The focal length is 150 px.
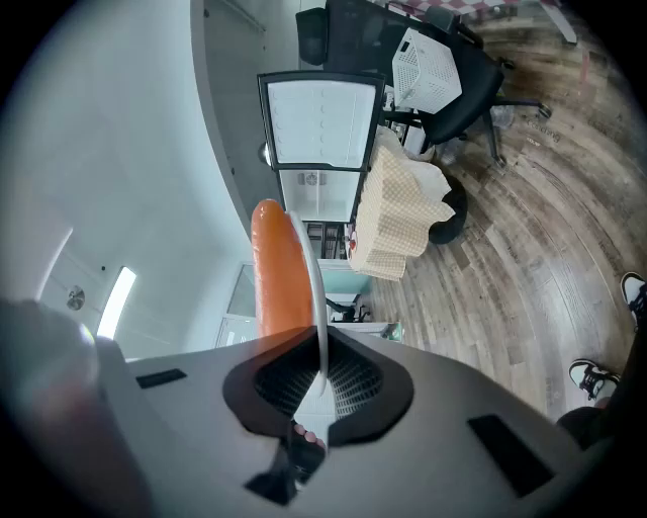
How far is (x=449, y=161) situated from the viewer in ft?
2.715

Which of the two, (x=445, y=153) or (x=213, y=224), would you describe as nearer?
(x=445, y=153)

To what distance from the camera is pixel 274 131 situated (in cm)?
47.9

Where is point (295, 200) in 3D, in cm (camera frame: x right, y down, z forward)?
(-20.1, -37.5, 101.5)

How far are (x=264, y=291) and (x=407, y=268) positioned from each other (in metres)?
1.733

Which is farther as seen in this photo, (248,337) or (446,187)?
(248,337)

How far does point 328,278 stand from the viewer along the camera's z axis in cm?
259.9

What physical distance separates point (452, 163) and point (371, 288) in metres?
2.332

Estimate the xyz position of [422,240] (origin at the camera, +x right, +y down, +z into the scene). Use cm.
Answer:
(42.8, -6.4, 60.3)

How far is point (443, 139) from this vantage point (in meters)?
0.490

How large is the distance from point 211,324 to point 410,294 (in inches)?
99.27

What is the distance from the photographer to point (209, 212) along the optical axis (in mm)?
1754

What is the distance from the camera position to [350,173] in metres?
0.849

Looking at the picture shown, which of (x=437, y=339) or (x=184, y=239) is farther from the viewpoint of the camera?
(x=184, y=239)

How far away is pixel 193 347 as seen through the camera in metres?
1.474

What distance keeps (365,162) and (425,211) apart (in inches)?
12.71

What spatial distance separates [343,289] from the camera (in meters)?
2.933

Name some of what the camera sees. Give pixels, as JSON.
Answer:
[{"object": "white basket", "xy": [430, 56]}, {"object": "office chair", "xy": [473, 93]}]
